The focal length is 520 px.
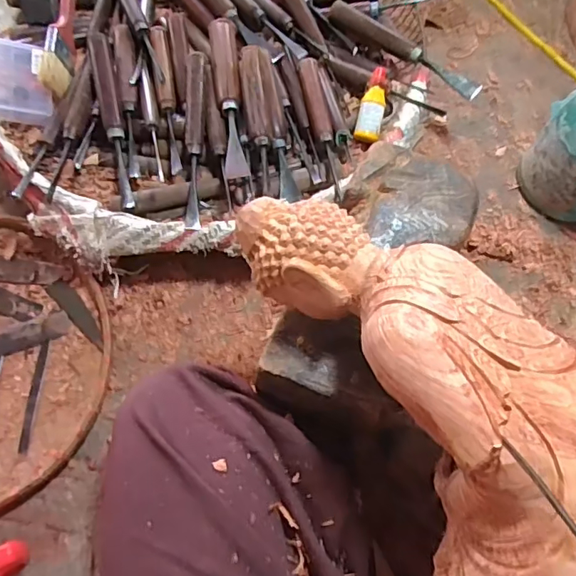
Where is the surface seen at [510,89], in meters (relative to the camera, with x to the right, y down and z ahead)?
(0.272, -0.242, 0.633)

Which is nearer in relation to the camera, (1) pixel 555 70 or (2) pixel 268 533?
(2) pixel 268 533

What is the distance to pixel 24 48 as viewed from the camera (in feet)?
1.739

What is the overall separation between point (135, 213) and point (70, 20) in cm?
23.7

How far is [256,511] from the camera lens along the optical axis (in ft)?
1.109

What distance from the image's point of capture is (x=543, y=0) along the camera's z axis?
2.255 feet

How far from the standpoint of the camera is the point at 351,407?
0.338 meters

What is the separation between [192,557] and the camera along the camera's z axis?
1.055 ft

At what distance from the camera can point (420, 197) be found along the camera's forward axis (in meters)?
0.386

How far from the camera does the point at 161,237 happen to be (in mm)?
475

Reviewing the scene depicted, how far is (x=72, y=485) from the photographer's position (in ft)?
1.533

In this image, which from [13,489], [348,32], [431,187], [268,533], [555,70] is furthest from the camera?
[555,70]

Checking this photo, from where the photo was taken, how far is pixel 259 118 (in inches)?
19.25

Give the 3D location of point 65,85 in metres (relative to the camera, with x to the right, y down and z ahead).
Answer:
(-0.224, -0.204, 0.523)

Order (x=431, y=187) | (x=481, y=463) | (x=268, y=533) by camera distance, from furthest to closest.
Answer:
(x=431, y=187), (x=268, y=533), (x=481, y=463)

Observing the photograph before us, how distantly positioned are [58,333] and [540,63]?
642 mm

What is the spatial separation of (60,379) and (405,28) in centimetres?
55.4

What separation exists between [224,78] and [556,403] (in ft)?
1.356

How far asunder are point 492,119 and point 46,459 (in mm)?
596

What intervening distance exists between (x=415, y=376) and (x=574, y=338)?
1.160 feet

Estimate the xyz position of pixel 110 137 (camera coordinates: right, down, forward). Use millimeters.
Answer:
(-168, -143, 492)

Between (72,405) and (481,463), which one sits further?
(72,405)

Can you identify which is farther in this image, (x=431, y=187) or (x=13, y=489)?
(x=13, y=489)
